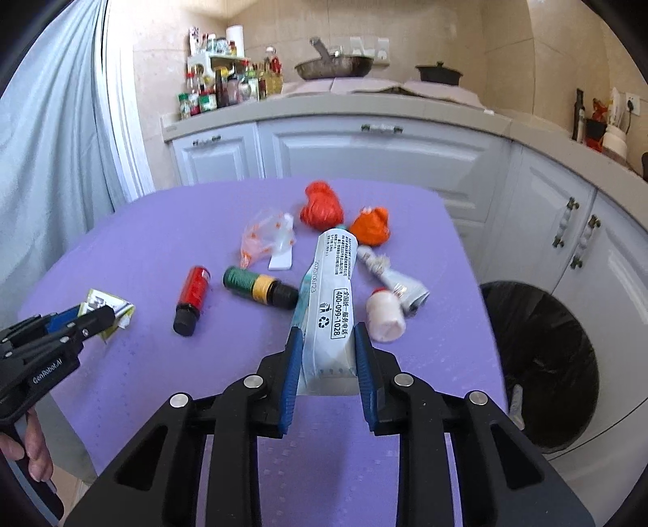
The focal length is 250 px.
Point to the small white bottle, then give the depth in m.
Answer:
(385,316), 0.165 m

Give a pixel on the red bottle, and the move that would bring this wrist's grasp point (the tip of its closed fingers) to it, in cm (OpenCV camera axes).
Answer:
[193, 292], offset (-12.1, -1.9, 7.0)

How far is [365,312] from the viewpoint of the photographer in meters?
0.200

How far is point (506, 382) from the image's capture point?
0.327 metres

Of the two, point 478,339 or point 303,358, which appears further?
point 478,339

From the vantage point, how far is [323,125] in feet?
2.123

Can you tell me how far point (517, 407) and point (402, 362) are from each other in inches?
13.21

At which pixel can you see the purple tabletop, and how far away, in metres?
(141, 251), 0.297 metres

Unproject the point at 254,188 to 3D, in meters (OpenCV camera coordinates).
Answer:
(-0.140, -0.163, 0.447)

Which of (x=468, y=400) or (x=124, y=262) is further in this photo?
(x=124, y=262)

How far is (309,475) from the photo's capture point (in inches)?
4.13

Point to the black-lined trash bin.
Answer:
(538, 365)

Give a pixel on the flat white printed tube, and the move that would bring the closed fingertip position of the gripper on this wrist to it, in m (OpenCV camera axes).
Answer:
(330, 307), offset (0.001, -0.018, -0.001)

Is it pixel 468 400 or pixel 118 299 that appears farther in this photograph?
pixel 118 299

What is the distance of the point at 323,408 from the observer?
139 mm

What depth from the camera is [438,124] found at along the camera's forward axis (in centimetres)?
56.9

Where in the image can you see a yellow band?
(259, 285)

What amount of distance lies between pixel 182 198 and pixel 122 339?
0.370 metres

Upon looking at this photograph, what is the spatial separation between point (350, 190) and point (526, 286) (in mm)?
340

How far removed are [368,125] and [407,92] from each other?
167 mm

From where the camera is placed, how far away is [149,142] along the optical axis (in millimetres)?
656

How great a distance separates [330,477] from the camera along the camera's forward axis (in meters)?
0.104

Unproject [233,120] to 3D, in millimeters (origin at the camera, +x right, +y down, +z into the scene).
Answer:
(-304, -495, 660)
